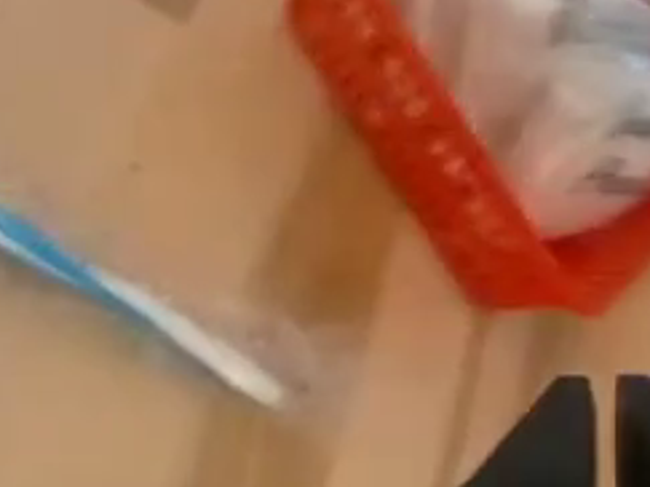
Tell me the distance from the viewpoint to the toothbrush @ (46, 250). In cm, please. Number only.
24.8
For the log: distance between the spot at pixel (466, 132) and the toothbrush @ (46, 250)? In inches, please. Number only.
4.7
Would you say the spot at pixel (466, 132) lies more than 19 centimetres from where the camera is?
yes
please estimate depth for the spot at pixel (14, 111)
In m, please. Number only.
0.261
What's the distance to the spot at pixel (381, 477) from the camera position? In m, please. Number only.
0.269
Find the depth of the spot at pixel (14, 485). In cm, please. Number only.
23.0
